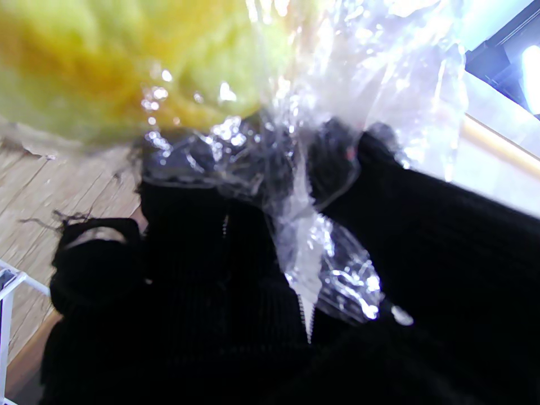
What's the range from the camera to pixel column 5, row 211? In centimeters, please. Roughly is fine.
That's 16 centimeters.
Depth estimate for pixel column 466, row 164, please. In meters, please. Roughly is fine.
About 0.90 meters.
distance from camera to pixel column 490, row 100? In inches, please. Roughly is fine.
I'd say 40 inches.
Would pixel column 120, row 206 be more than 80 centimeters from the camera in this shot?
No
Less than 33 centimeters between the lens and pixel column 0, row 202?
Yes
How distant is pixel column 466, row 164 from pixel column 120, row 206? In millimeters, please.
Looks like 901 millimeters.
